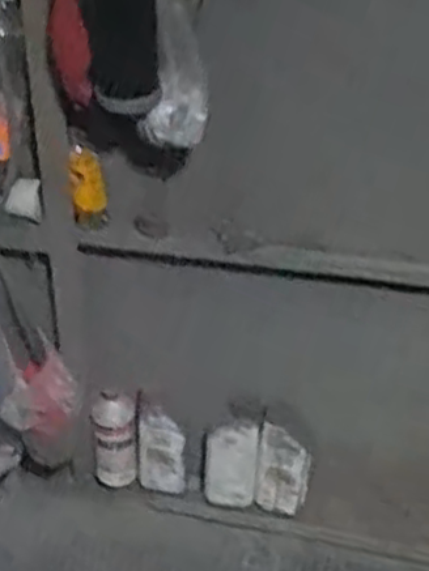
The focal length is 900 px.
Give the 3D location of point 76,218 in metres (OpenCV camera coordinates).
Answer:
(-0.216, -0.103, 1.407)

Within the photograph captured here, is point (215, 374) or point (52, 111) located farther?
point (215, 374)

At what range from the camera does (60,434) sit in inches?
56.66

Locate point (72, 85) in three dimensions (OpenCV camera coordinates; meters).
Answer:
(-0.193, -0.267, 1.233)

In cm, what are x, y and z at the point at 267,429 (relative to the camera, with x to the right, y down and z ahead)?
(8.8, 24.0, 148.5)

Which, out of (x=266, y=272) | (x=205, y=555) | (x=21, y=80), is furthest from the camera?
(x=205, y=555)

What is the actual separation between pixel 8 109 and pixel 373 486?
0.909m

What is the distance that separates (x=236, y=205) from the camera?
1353mm

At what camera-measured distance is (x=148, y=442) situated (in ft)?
5.076

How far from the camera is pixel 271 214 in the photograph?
1348 mm

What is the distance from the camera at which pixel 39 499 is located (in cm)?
162.3

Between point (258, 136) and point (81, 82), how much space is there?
28.6 cm

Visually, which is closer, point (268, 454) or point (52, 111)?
point (52, 111)

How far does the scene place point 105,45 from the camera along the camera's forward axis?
1.174 meters

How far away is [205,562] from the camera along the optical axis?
154.1 centimetres

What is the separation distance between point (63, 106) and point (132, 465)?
0.642 m

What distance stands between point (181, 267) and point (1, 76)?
389mm

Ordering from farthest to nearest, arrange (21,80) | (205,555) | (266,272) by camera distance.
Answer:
1. (205,555)
2. (266,272)
3. (21,80)

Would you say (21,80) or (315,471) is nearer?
(21,80)

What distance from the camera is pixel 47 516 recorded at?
160.7 cm

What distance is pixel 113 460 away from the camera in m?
1.568

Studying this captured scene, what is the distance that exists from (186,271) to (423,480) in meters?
0.580

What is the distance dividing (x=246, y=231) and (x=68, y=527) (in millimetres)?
648
